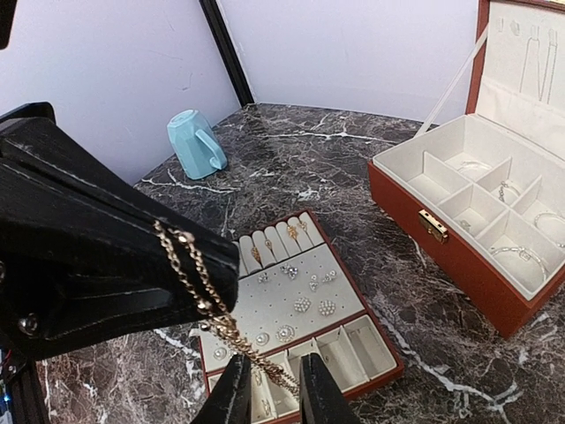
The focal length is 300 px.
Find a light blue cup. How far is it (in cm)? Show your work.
Pixel: (195, 145)
Opposite edges: (179, 113), (210, 174)
Apparent span = √((210 − 179)² + (174 − 113)²) = 68 px
True span ≈ 12.2 cm
Distance from the camera = focal length × true span / apparent span = 300 × 12.2 / 68 = 53.8 cm
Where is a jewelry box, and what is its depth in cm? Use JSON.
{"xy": [473, 187], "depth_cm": 28.0}
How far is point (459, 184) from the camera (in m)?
0.302
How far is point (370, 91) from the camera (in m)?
0.535
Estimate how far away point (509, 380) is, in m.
0.164
